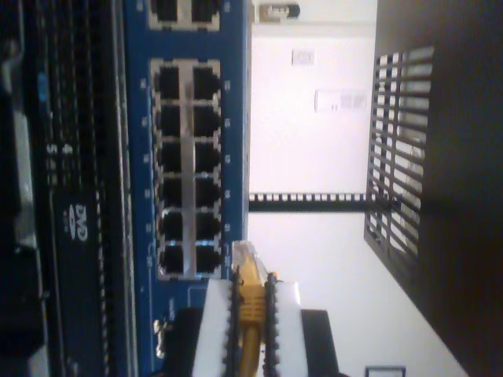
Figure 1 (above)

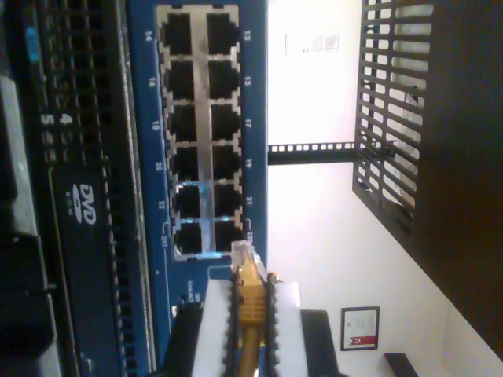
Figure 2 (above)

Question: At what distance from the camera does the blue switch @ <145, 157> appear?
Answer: 163 mm

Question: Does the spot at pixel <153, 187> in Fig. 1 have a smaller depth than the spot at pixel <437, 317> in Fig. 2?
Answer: yes

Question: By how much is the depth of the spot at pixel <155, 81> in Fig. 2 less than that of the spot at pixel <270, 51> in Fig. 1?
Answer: 3193 mm

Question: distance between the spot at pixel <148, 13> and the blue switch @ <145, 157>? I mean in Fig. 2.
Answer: 46 mm

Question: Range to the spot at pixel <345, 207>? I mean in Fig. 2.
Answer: 4135 mm

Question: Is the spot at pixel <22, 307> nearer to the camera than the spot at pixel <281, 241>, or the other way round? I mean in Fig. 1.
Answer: the spot at pixel <22, 307>

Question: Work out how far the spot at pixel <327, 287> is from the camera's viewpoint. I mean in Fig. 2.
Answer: 4491 mm

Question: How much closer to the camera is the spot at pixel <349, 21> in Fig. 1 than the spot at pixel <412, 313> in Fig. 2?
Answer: 982 mm

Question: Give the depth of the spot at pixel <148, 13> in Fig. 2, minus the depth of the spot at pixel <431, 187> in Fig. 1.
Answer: -249 mm

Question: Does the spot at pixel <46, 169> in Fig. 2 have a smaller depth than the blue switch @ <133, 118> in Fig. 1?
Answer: yes

